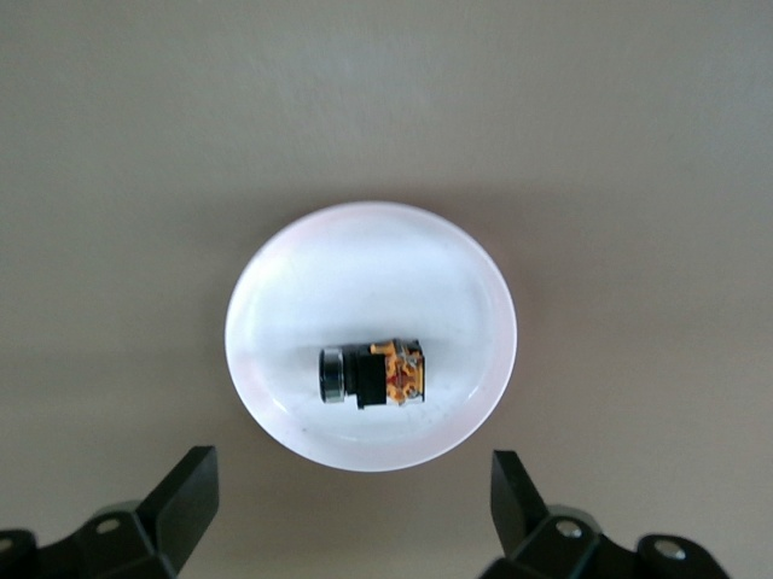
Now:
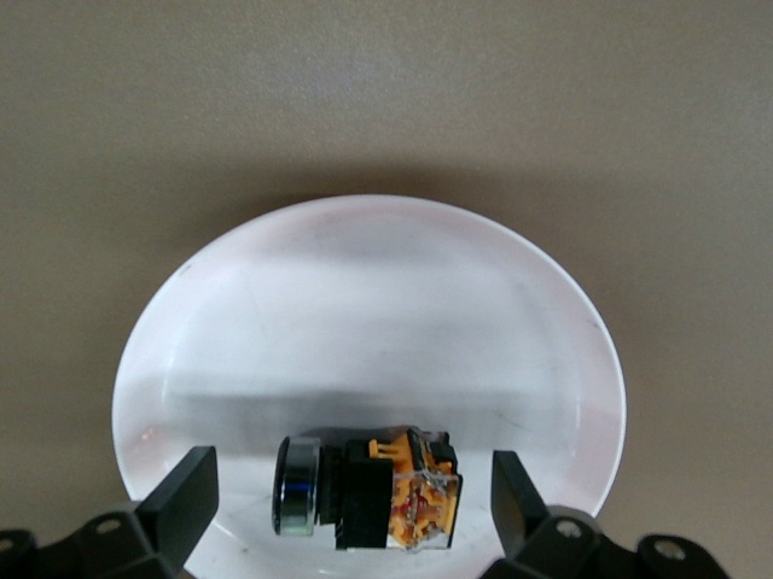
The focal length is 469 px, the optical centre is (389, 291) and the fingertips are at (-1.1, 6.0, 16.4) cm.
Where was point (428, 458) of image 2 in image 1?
[405, 351]
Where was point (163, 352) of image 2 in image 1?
[248, 308]
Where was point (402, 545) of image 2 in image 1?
[396, 402]
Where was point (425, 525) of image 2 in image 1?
[408, 389]
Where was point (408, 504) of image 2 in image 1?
[396, 376]
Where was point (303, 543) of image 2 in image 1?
[339, 408]
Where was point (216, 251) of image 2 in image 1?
[275, 243]
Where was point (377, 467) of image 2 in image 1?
[375, 356]
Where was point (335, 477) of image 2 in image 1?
[352, 366]
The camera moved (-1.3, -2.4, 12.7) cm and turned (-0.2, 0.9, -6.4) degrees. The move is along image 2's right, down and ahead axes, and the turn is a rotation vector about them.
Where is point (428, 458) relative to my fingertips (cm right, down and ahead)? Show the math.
Same point in image 1: (405, 351)
Lens distortion: small
With the camera's turn undone = (405, 351) rotated by (0.2, -0.9, 6.4) degrees = (391, 350)
Parallax in y = 350 − 458 = -108 px
Pixels from centre = 350 − 291 = 59 px
Depth = (focal length × move down − pixels from centre × move ahead) ÷ parallax = (469 × (-2.4) − 59 × 12.7) ÷ (-108) = (-1125.6 − 749.3) ÷ (-108) = -1874.9 ÷ (-108) = 17.4 cm
Right of the camera = (x − centre x) × depth ÷ focal length = (428 − 389) × 17.4 ÷ 469 = 1.4 cm
Down from the camera = (y − centre y) × depth ÷ focal length = (458 − 291) × 17.4 ÷ 469 = 6.2 cm
Offset = (right, down, depth) − fingertips = (1.4, 6.2, 17.4) − (-1.1, 6.0, 16.4) = (2.5, 0.2, 1.0) cm
Would closing now pinch that exact spot? maybe
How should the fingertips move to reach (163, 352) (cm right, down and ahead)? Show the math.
Same point in image 1: (248, 308)
Lens distortion: small
With the camera's turn undone = (248, 308) rotated by (0.2, -0.9, 6.4) degrees = (239, 290)
Parallax in x = 239 − 163 = 76 px
Pixels from centre = 239 − 389 = -150 px
Depth = (focal length × move right − pixels from centre × move ahead) ÷ parallax = (469 × (-1.3) − (-150) × 12.7) ÷ 76 = (-609.7 − (-1905)) ÷ 76 = 1295.3 ÷ 76 = 17.0 cm
Right of the camera = (x − centre x) × depth ÷ focal length = (163 − 389) × 17.0 ÷ 469 = -8.2 cm
Down from the camera = (y − centre y) × depth ÷ focal length = (352 − 291) × 17.0 ÷ 469 = 2.2 cm
Offset = (right, down, depth) − fingertips = (-8.2, 2.2, 17.0) − (-1.1, 6.0, 16.4) = (-7.1, -3.8, 0.6) cm
Would closing now pinch that exact spot? no
